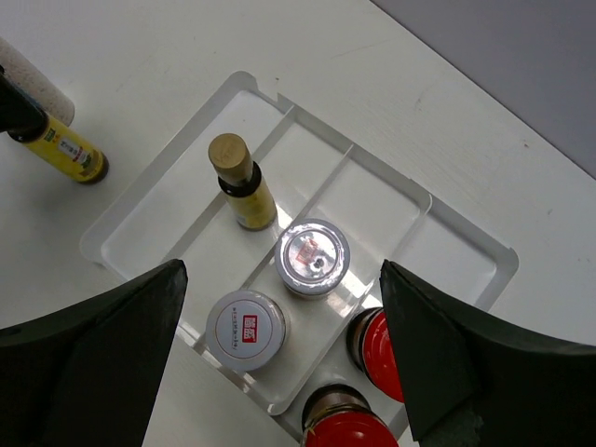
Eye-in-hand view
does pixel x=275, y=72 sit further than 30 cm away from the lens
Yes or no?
Yes
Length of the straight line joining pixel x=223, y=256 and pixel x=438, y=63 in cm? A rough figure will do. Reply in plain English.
Somewhere around 35 cm.
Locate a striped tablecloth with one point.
This photo doesn't show any striped tablecloth.
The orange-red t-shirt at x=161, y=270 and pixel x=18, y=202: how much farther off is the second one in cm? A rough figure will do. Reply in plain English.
I don't see an orange-red t-shirt.
